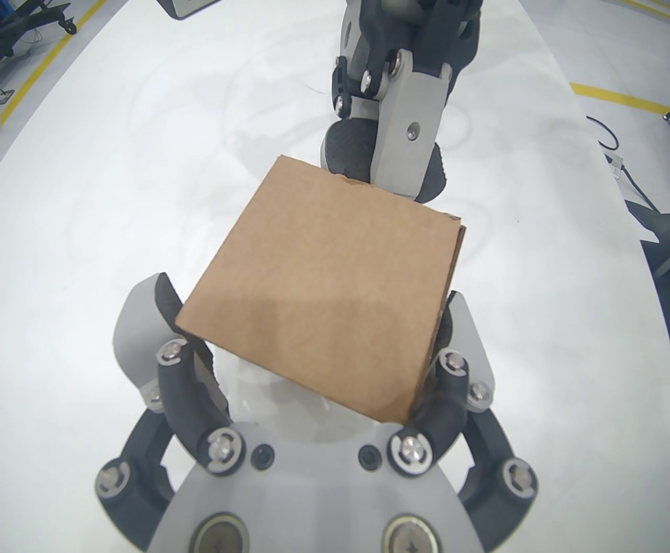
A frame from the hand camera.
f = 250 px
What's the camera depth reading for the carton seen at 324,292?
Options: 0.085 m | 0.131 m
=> 0.085 m
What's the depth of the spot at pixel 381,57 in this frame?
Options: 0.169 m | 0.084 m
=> 0.084 m
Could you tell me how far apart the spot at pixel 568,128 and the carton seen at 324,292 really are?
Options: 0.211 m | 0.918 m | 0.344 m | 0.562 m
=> 0.344 m
